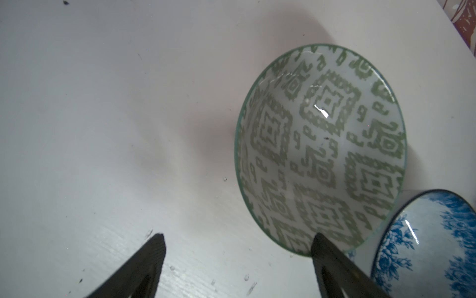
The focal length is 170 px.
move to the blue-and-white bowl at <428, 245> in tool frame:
180 millimetres right, then 61 millimetres down, then 37 millimetres forward
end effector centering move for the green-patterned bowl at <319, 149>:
76 millimetres right, then 17 millimetres up
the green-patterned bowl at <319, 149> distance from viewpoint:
151 millimetres
